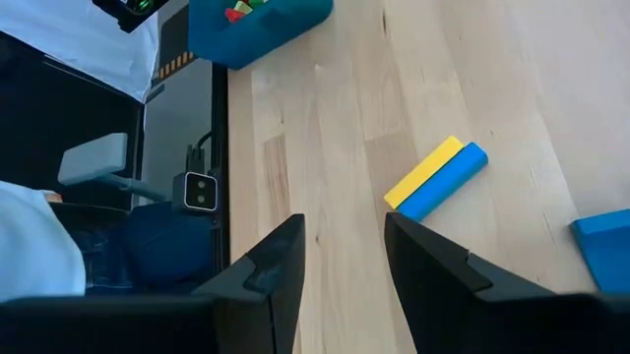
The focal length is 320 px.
Splitting the photo down the middle, which half would be safe to throw away if the yellow bar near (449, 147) is needed, left or right?
Left
Hit the yellow bar sideways toward the farthest side edge of the frame. Which way is that, left or right?
Left
To come at the blue block near (469, 161) from its side facing the gripper, should you approach it from its left or right, in the camera's view?
Left
Suppose the arm on whichever side of the frame is closer handles the blue block near (469, 161). Is that the right-side arm?
Yes
